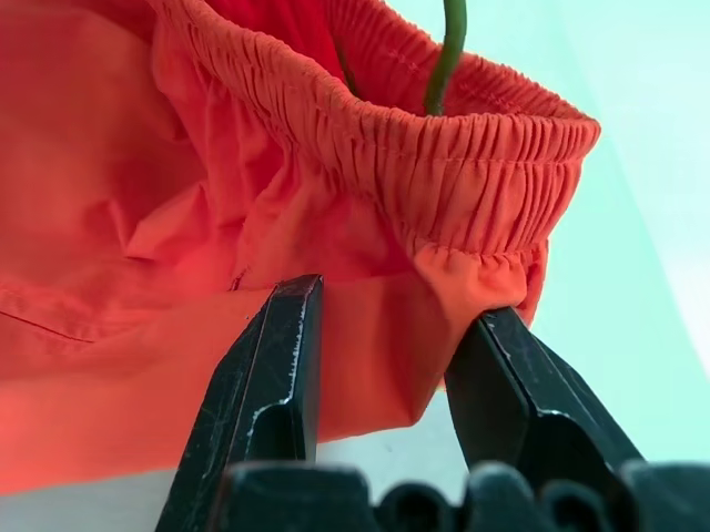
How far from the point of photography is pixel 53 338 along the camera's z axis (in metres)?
0.142

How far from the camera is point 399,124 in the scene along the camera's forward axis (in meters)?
0.072

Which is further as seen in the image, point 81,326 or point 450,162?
point 81,326

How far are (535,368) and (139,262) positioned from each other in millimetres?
144

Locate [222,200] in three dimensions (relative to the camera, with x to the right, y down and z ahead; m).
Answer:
(-0.043, -0.022, 0.150)

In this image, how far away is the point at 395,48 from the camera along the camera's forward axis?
0.118m

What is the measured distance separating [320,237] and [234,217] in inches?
1.97

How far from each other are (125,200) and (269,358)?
131 millimetres

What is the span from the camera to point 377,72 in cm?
12.4

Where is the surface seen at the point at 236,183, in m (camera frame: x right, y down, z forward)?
(-0.037, -0.027, 0.145)

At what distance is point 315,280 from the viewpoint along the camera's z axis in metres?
0.088

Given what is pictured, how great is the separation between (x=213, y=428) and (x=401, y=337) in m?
0.041

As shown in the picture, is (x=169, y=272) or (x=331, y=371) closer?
(x=331, y=371)

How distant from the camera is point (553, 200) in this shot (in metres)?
0.079

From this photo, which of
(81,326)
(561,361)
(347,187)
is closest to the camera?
(561,361)

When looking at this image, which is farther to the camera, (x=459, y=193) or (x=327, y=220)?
(x=327, y=220)

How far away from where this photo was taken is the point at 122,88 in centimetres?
17.2

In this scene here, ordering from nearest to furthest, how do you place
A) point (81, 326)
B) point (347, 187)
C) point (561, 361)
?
1. point (561, 361)
2. point (347, 187)
3. point (81, 326)

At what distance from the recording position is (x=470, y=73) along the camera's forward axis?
4.24 inches

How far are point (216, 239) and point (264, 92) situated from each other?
0.076 m

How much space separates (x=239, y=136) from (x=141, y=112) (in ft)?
0.207

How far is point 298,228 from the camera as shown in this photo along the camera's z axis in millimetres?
116

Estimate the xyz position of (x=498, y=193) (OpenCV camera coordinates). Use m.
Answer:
(0.026, -0.012, 0.076)
